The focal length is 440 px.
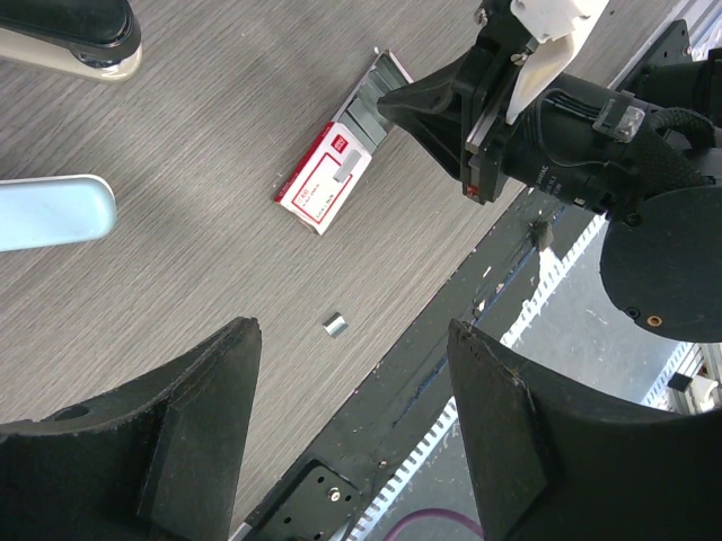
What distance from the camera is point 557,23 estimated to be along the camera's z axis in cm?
13.5

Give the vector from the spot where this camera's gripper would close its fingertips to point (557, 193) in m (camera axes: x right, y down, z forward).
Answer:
(0.103, -0.059, 0.075)

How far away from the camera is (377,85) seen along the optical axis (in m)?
0.32

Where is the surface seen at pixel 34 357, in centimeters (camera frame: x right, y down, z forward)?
(-18.3, 4.8, 24.5)

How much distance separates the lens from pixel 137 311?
26.8 centimetres

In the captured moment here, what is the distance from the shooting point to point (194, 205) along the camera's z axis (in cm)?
27.2

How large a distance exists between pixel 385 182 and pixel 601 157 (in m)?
0.17

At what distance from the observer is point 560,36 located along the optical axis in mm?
139

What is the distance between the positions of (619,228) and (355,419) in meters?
0.28

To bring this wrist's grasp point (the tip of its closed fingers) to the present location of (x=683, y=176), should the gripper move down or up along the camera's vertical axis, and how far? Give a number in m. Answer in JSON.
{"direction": "up", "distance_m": 0.051}

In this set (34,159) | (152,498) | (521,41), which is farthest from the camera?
(34,159)

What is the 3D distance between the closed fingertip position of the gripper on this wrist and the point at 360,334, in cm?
21.5

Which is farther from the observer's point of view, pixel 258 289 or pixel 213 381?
pixel 258 289

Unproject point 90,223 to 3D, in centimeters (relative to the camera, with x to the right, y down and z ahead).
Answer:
(-12.4, -2.3, 20.1)

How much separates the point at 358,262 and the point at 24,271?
0.21m

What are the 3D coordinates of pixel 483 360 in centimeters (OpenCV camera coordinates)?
(2.9, 2.1, 10.7)

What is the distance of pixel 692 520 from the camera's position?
0.151 feet

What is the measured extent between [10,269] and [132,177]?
7.8 cm

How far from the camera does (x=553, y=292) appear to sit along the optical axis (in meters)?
0.49

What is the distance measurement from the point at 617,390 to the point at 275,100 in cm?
61.2

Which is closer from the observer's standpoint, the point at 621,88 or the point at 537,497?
the point at 537,497

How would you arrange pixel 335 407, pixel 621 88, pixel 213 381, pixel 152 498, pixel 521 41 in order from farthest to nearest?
pixel 621 88 > pixel 335 407 > pixel 521 41 > pixel 213 381 > pixel 152 498

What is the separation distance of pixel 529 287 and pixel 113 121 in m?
0.40

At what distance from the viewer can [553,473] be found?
0.07m

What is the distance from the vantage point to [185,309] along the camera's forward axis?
28.3 cm

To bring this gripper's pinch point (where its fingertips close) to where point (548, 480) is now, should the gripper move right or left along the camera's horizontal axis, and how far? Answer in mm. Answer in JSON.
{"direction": "right", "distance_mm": 34}

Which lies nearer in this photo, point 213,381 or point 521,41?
point 213,381
